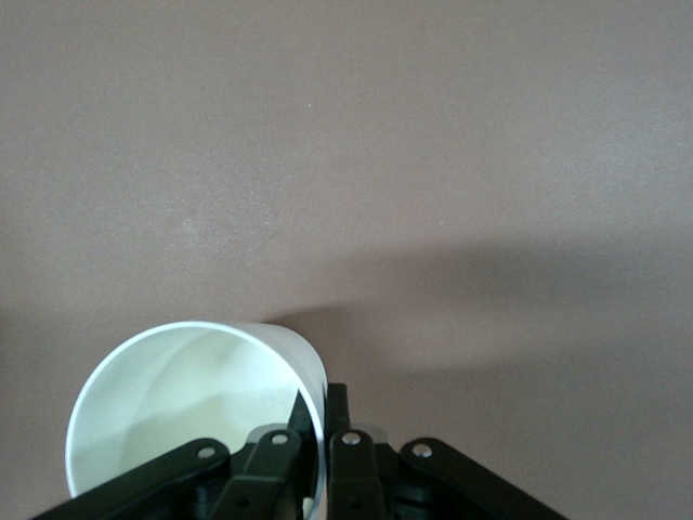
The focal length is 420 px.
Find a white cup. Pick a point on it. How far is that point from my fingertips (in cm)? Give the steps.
Where the fingertips would meet: at (323, 423), depth ≈ 16.4 cm
White cup: at (184, 381), depth ≈ 16.7 cm
Ahead = object depth − fingertip depth = 16.7 − 16.4 = 0.3 cm
Right of the fingertips ≈ -5.6 cm
Down from the fingertips ≈ -1.5 cm
Distance = √(ahead² + right² + down²) = √(0.3² + (-5.6)² + (-1.5)²) = 5.8 cm
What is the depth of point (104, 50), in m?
0.198
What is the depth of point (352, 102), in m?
0.195
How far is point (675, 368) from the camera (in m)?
0.195
